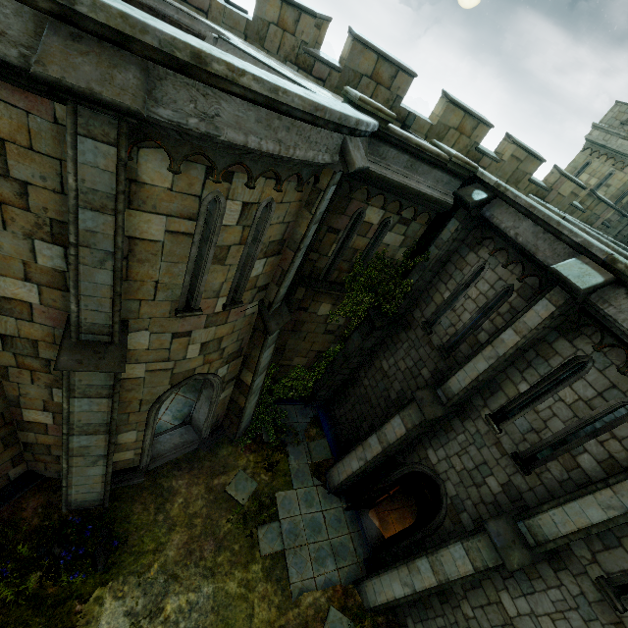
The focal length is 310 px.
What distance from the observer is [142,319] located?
597cm

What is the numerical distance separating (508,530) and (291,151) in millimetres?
8382

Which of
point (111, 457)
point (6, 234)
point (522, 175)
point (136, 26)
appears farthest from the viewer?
point (522, 175)

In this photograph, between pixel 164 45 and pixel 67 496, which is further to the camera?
pixel 67 496

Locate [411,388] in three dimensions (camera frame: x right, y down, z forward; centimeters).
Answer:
(309, 234, 993)

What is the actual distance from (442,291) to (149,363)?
8074 millimetres

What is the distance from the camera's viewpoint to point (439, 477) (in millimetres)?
8594

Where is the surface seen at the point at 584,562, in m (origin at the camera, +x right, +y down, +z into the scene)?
(5.07, 4.67, 5.89)

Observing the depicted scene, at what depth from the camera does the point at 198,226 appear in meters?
5.02

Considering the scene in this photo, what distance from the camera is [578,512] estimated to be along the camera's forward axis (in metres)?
5.69

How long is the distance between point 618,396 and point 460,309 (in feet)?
12.4

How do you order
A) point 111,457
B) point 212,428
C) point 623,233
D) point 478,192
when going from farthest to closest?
point 623,233 > point 212,428 > point 478,192 > point 111,457

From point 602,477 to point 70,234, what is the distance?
966cm

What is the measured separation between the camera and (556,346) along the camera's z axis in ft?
22.0

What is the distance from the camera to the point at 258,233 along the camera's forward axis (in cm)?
599

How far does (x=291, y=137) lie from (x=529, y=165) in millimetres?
13402

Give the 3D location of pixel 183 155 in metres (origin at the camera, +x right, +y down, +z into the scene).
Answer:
(-1.72, -2.10, 4.16)

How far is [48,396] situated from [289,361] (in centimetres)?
712

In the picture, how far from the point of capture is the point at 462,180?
8.61 m

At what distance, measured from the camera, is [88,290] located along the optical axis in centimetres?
486

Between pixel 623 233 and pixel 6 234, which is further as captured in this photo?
pixel 623 233

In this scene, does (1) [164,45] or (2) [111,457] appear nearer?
(1) [164,45]

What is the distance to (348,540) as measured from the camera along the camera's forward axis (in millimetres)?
10328
